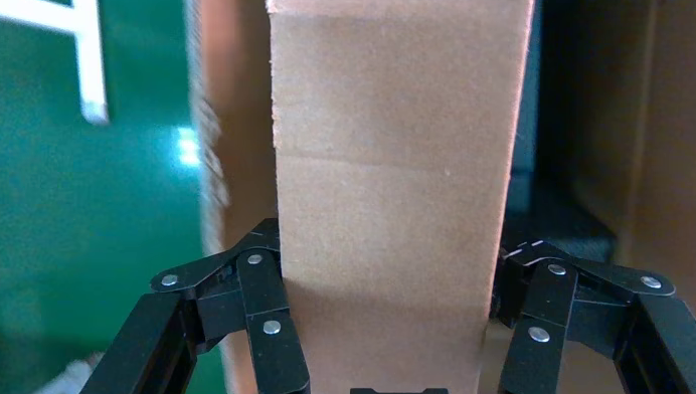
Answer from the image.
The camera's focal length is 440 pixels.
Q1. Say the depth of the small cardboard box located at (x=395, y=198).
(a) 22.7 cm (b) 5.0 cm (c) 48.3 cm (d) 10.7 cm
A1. (d) 10.7 cm

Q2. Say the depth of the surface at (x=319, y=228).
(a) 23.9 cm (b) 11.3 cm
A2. (b) 11.3 cm

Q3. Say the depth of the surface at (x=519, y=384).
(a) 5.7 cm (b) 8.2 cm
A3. (b) 8.2 cm

